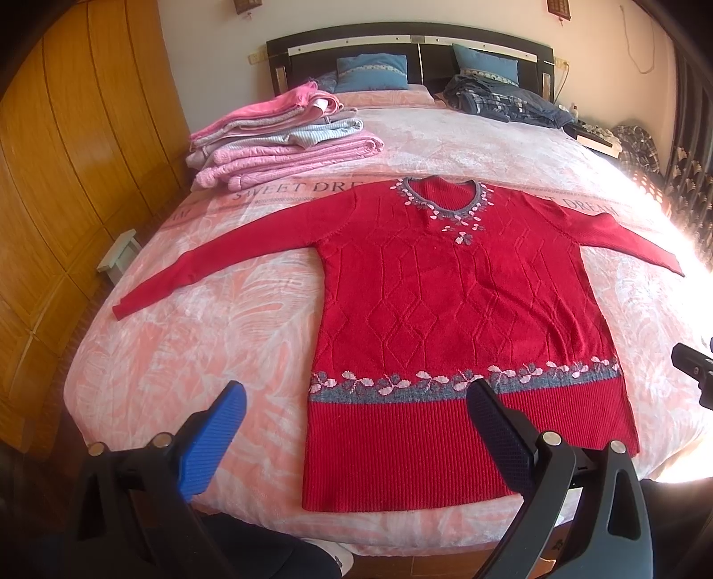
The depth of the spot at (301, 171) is 63.0 centimeters.
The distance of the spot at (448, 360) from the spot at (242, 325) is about 25.7 centimeters.
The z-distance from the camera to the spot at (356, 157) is 65.5 centimeters.
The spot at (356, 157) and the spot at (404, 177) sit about 17.9 centimeters from each other.
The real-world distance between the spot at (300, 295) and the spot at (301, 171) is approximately 42.4 centimeters.
